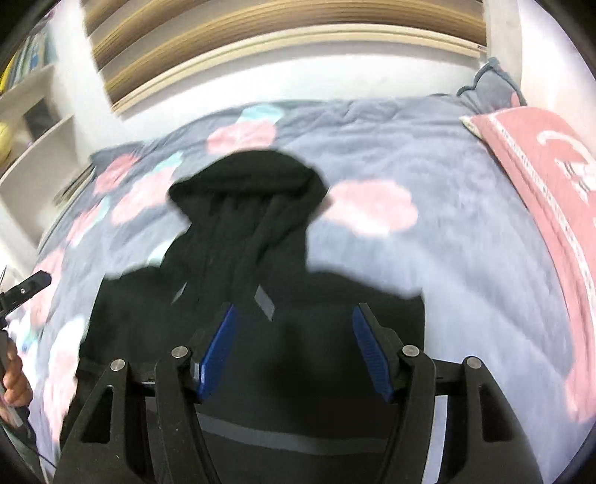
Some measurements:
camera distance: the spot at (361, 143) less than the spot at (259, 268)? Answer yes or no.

No

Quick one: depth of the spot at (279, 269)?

0.261 metres

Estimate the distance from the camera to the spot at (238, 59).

0.519 metres

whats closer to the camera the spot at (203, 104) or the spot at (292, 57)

The spot at (292, 57)

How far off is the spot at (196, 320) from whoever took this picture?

0.236 metres

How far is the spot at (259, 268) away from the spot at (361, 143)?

0.369 metres

